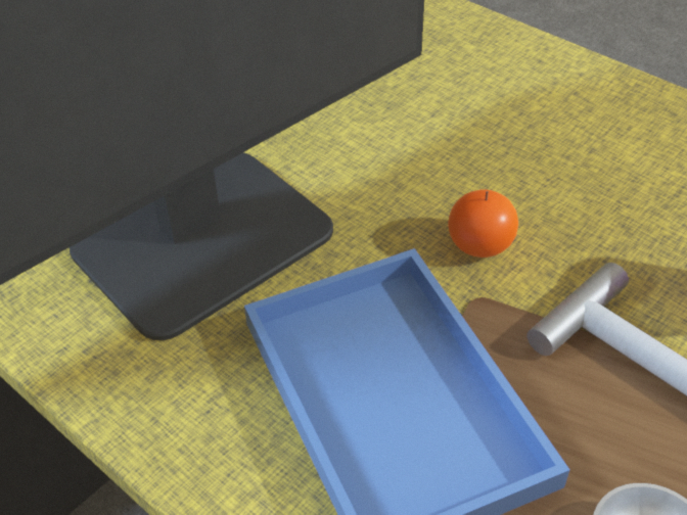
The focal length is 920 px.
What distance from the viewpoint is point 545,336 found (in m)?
0.774

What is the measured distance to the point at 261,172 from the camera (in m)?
0.953

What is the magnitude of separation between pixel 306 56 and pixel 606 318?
0.355 meters

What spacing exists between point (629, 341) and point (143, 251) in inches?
17.61

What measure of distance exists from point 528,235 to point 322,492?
0.338 m

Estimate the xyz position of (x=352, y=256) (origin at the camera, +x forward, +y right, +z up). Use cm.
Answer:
(88.0, 0.8, 0.1)

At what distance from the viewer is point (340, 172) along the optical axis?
3.168 ft

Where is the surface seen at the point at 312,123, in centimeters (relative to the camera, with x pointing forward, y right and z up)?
(102.4, -3.5, 15.0)

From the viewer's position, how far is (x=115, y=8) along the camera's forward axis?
679mm

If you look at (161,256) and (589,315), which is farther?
(161,256)

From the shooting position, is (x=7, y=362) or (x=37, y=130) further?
(x=7, y=362)

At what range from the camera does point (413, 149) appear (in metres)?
0.989

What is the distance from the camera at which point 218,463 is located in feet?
2.380

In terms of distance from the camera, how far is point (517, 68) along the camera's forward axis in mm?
1088

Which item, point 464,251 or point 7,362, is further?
point 464,251

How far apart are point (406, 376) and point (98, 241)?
1.089 ft

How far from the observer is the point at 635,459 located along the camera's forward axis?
720mm
